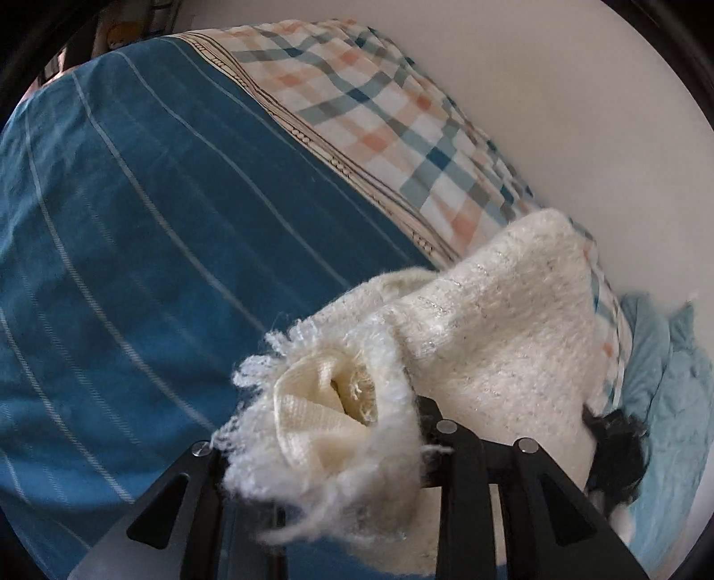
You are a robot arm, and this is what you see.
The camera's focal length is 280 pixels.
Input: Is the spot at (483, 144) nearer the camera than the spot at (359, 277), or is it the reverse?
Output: spot at (359, 277)
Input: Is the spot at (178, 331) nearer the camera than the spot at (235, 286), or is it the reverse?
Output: spot at (178, 331)
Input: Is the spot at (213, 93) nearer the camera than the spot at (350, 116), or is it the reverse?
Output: spot at (213, 93)
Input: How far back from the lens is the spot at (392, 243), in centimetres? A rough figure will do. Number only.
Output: 25
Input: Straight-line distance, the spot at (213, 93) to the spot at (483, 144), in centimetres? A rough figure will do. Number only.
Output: 56
